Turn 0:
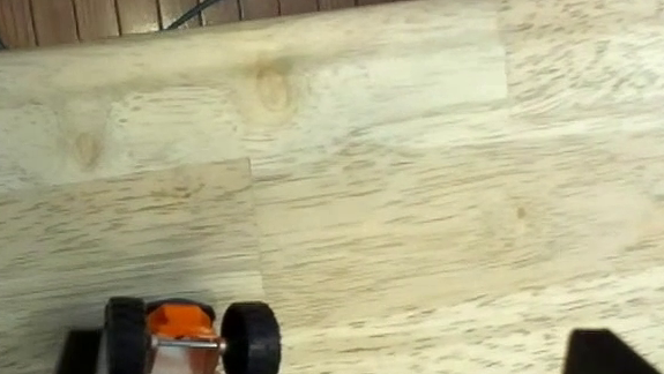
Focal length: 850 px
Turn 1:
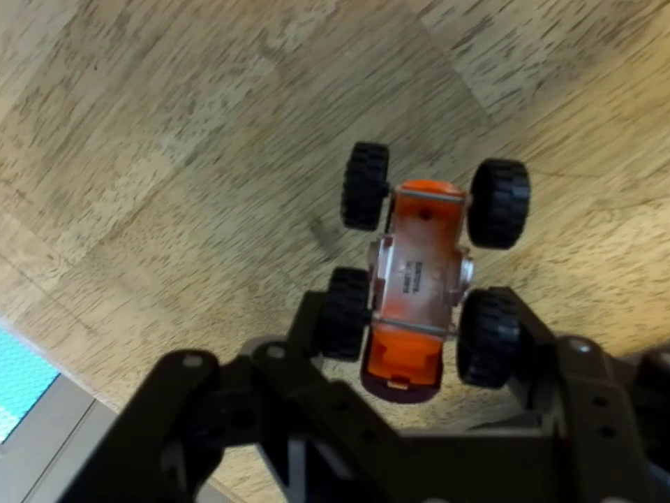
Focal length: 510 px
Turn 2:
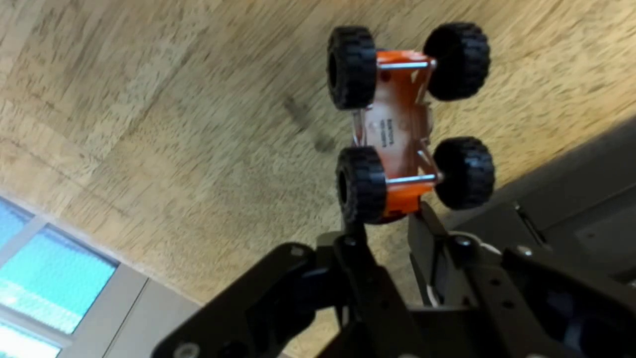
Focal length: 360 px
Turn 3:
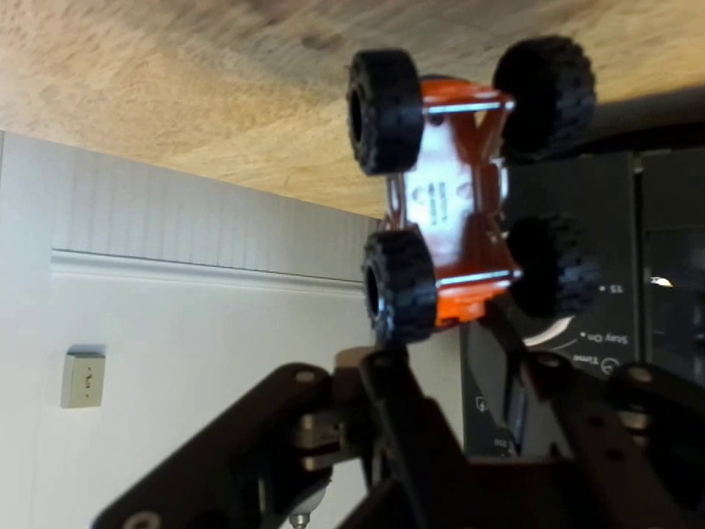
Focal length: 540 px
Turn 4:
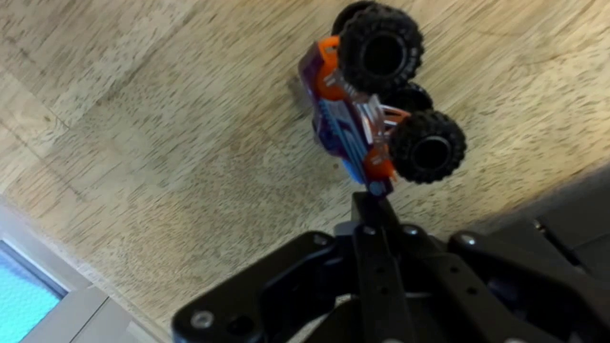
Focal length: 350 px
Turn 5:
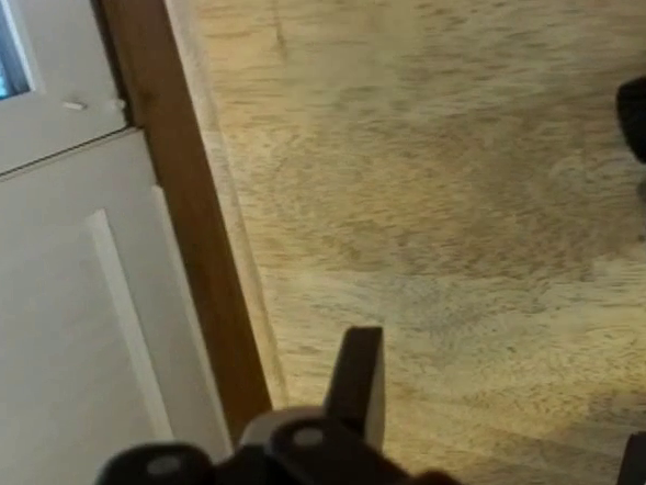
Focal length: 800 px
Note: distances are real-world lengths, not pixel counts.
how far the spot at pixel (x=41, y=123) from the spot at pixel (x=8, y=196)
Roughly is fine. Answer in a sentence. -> The spot at pixel (x=41, y=123) and the spot at pixel (x=8, y=196) are 6 inches apart.
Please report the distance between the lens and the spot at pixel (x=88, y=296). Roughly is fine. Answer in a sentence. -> The estimated depth of the spot at pixel (x=88, y=296) from the camera is 60 inches.
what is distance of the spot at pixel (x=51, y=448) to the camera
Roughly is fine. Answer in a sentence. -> Along the camera's viewing axis, the spot at pixel (x=51, y=448) is 55 inches out.
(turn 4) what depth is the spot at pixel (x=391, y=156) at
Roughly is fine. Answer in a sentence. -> The depth of the spot at pixel (x=391, y=156) is 5 inches.
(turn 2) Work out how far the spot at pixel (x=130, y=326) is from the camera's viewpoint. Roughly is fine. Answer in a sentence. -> The range from the camera to the spot at pixel (x=130, y=326) is 50 inches.
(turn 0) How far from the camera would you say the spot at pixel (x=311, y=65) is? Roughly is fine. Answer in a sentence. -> The range from the camera to the spot at pixel (x=311, y=65) is 12 inches.
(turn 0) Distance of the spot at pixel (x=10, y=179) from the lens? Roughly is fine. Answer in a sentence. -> The spot at pixel (x=10, y=179) has a depth from the camera of 11 inches.
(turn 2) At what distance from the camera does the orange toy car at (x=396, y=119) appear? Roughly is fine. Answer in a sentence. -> From the lens, the orange toy car at (x=396, y=119) is about 6 inches away.
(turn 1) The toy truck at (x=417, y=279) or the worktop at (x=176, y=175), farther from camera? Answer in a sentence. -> Looking at the toy truck at (x=417, y=279) and the worktop at (x=176, y=175), the one further back is the worktop.
